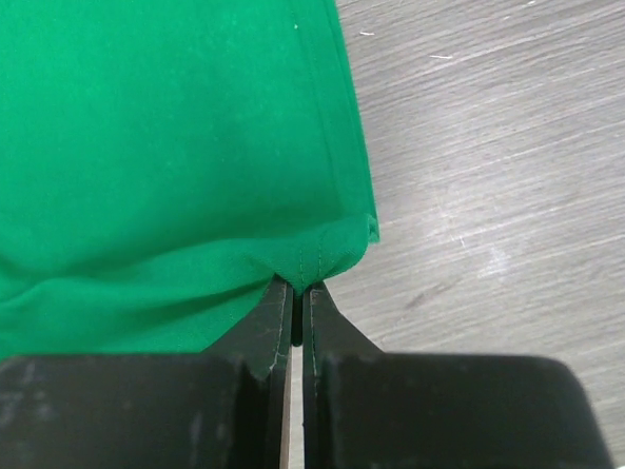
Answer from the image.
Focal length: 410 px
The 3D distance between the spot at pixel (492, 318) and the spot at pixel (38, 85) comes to 33 centimetres.
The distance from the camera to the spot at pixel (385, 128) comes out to 26 centimetres.
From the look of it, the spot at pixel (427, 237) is 26 centimetres from the camera.
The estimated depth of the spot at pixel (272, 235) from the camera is 27 centimetres.
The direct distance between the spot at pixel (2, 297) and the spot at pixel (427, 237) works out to 29 centimetres.
